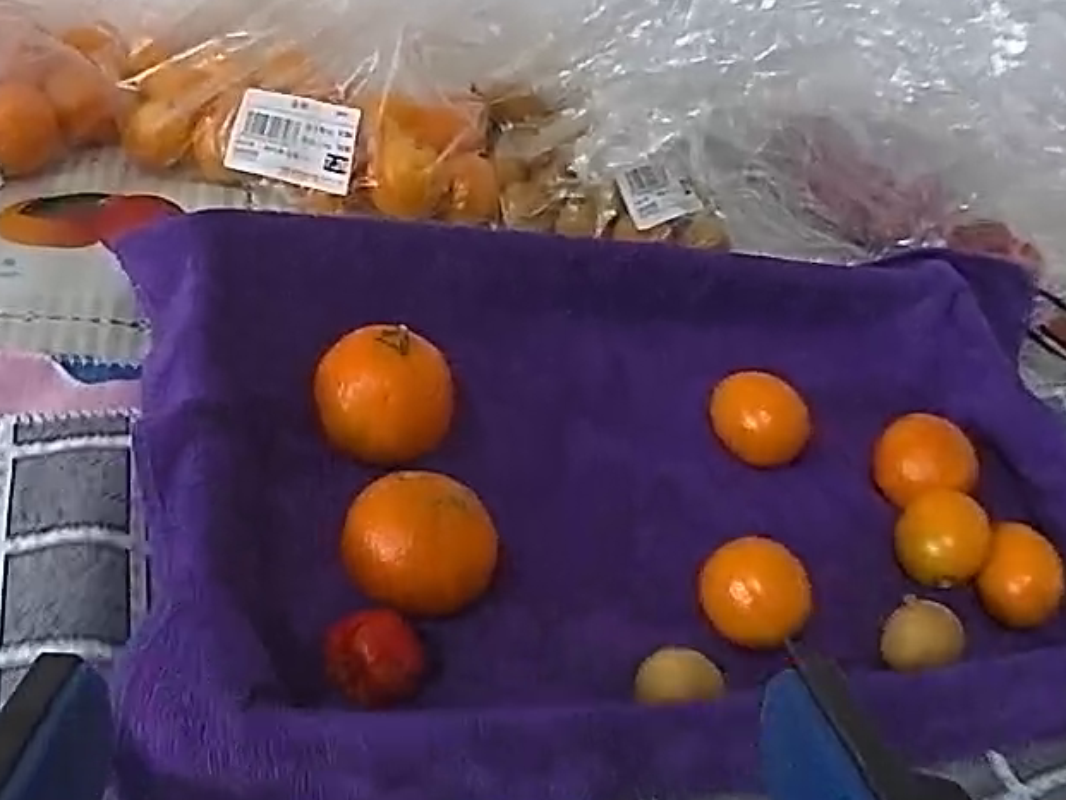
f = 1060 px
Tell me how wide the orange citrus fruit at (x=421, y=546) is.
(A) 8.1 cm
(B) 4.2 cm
(B) 4.2 cm
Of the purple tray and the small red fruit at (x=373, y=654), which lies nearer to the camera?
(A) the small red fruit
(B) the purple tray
(A) the small red fruit
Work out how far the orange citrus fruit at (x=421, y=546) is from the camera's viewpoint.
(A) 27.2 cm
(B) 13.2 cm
(A) 27.2 cm
